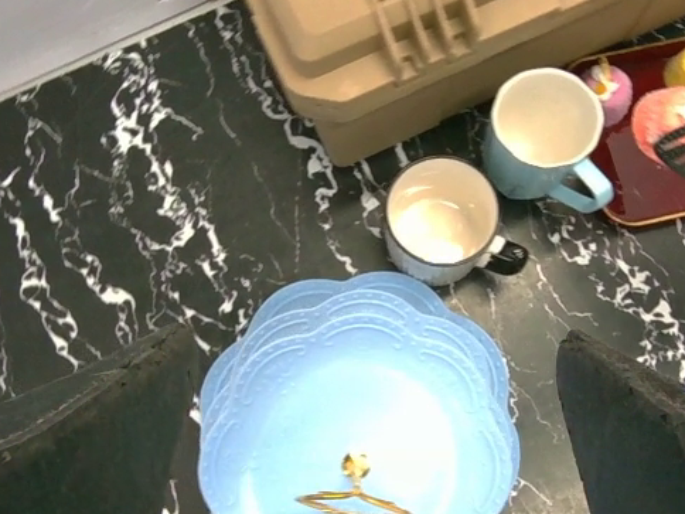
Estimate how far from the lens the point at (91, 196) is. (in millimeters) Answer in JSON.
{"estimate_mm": 589}

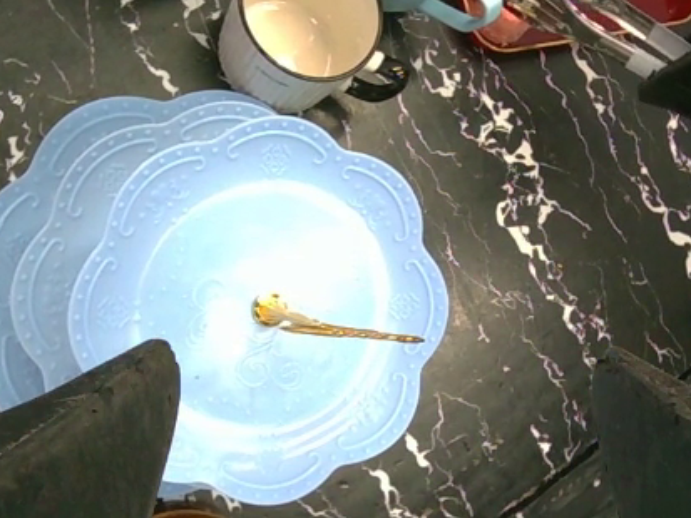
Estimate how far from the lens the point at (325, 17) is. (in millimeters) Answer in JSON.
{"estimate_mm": 436}

